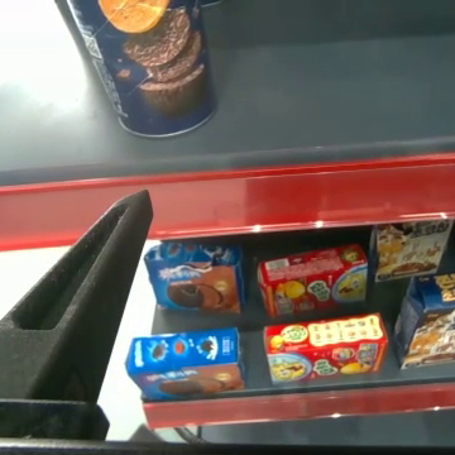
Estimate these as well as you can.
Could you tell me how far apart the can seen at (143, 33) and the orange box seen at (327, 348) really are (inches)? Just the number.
15.7
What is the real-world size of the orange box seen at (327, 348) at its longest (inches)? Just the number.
5.7
